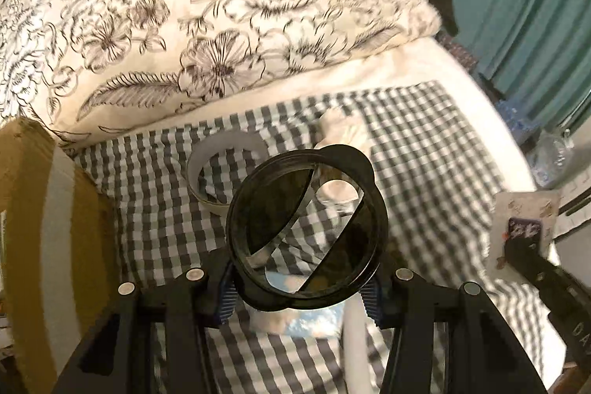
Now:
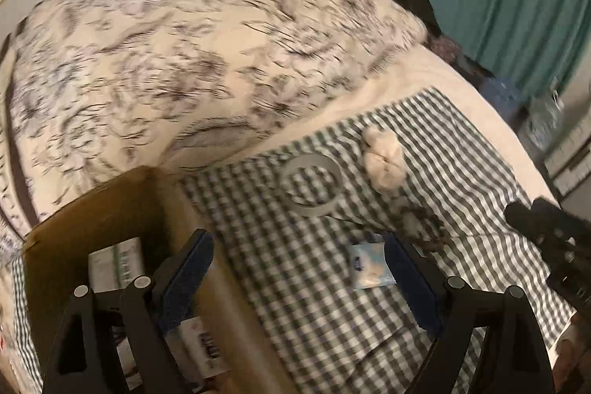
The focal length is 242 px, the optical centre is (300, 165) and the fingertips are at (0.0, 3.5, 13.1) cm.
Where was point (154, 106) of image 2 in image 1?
[83, 54]
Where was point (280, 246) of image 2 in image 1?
[173, 245]
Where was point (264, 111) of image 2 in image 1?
[201, 71]
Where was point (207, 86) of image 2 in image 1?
[141, 36]
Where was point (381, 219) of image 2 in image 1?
[316, 241]
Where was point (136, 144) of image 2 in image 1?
[59, 94]
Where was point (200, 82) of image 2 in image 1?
[134, 30]
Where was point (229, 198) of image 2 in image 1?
[140, 171]
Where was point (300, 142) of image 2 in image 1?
[239, 117]
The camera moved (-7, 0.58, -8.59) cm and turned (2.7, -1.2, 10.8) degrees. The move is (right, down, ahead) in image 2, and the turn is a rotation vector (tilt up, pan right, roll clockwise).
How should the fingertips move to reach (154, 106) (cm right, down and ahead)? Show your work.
In image 1: (83, 54)
Lens distortion: too large to triangulate
Depth ≈ 26.1 cm
Right of the camera ≈ -18.7 cm
Down from the camera ≈ -7.5 cm
From the fingertips = (right, down, depth) − fingertips = (-18.7, -7.5, 26.1) − (0.0, 3.5, 13.1) = (-18.7, -11.0, 13.0) cm
If I closed now, would that point be between the fingertips? no
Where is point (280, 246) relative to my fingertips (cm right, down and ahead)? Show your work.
In image 1: (173, 245)
Lens distortion: too large to triangulate
Depth ≈ 27.2 cm
Right of the camera ≈ -2.5 cm
Down from the camera ≈ 9.6 cm
From the fingertips = (right, down, depth) − fingertips = (-2.5, 9.6, 27.2) − (0.0, 3.5, 13.1) = (-2.5, 6.1, 14.1) cm
If I closed now, would that point be between the fingertips? no
